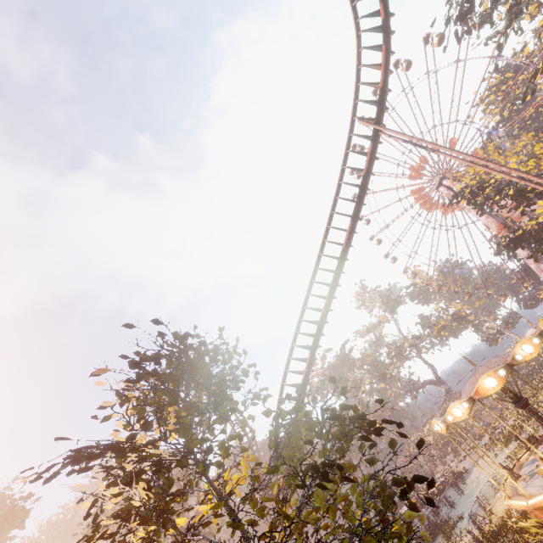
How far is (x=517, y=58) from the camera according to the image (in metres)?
53.7

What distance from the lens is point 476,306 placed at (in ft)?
224

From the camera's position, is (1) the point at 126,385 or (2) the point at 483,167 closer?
(1) the point at 126,385

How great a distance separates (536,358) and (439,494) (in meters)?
41.8

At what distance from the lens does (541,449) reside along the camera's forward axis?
14180mm

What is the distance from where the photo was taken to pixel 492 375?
448 inches

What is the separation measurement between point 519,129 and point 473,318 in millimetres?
45852

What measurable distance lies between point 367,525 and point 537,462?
1750 centimetres

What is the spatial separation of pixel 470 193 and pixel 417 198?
71.4ft

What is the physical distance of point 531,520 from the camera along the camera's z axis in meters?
10.3

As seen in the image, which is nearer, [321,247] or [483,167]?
[483,167]

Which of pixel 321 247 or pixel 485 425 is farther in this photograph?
pixel 485 425

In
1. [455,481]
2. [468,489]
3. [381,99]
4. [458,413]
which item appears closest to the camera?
[458,413]

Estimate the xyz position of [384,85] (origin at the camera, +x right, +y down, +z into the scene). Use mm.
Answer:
(6101, -10032, 14625)

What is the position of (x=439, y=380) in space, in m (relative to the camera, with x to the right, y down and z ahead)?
(35.51, 22.99, 57.25)

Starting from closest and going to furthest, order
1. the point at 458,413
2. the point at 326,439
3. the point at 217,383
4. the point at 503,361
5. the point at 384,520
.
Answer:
the point at 384,520 < the point at 326,439 < the point at 217,383 < the point at 458,413 < the point at 503,361

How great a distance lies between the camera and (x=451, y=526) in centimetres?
1866

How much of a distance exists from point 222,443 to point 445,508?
3148 cm

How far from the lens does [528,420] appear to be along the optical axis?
2400 cm

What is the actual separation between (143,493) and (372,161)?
16895 millimetres

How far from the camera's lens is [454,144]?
146 feet

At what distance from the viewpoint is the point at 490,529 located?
1506 centimetres

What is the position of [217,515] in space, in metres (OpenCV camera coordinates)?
(-1.14, 5.15, 5.73)
